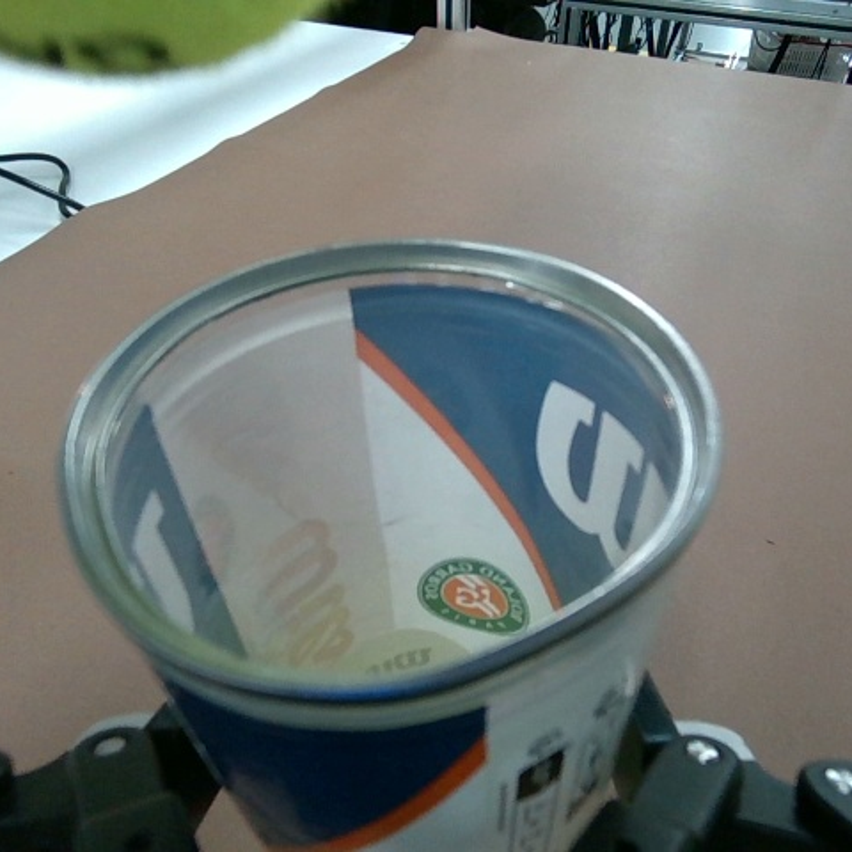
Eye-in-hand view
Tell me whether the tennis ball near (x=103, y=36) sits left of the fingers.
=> Yes.
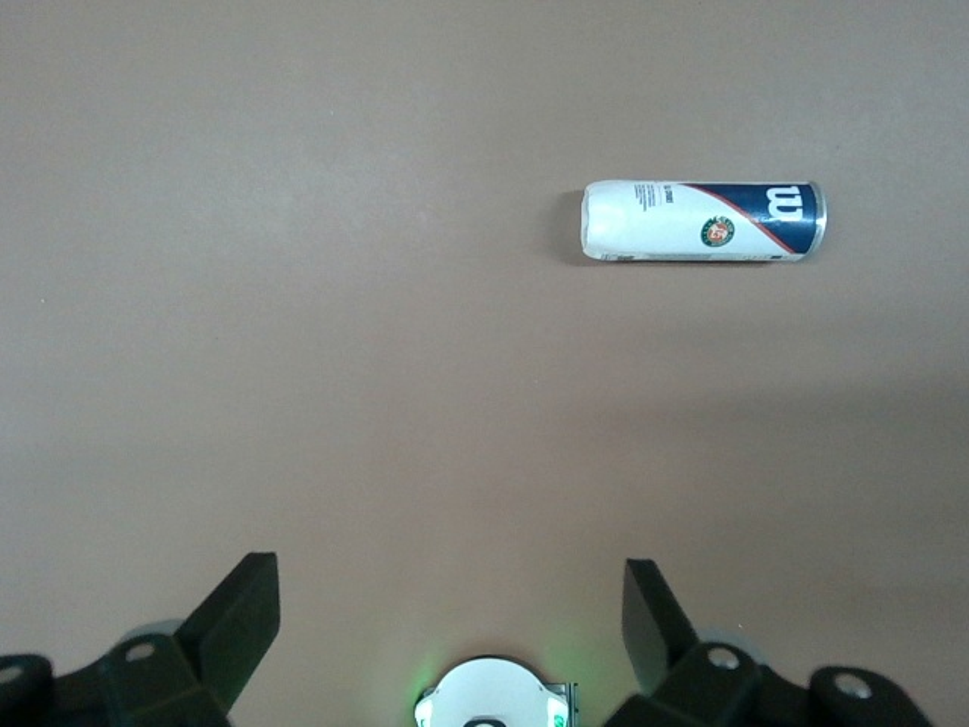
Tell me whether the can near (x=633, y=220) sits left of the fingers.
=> No.
